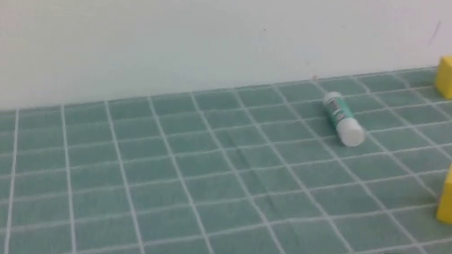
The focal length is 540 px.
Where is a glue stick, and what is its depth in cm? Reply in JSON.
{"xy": [349, 130], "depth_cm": 52.1}
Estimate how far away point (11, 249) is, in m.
0.410
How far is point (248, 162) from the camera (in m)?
0.509
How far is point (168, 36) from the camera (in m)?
0.611
